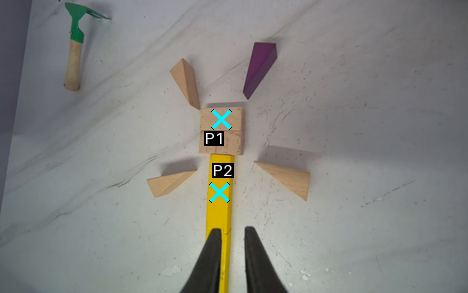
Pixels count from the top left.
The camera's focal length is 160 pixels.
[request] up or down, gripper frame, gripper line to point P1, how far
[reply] Up 17 mm.
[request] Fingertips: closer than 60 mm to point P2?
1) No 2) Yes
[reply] 1
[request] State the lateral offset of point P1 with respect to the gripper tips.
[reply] Left 14 mm.
